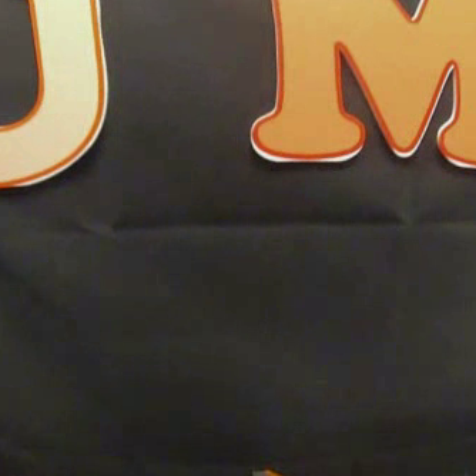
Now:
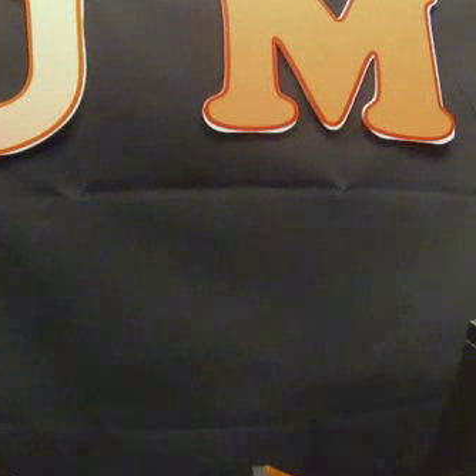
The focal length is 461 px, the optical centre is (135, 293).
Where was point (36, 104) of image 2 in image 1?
[51, 126]
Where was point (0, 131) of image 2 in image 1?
[13, 158]
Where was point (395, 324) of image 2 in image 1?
[448, 366]
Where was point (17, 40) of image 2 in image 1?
[24, 48]
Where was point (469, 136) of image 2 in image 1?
out of view
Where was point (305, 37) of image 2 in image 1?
[373, 42]
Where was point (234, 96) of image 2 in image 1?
[288, 115]
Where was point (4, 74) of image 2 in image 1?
[12, 90]
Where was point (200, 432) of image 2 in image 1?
[236, 467]
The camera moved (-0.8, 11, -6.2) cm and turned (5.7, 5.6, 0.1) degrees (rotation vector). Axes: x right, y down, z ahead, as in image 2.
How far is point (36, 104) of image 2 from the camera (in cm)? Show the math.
Same point in image 1: (51, 126)
Lens distortion: too large to triangulate
Depth by eye ~ 50.7 cm
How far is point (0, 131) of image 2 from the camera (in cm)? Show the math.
Same point in image 1: (13, 158)
Lens distortion: too large to triangulate
Depth by eye ~ 52.0 cm
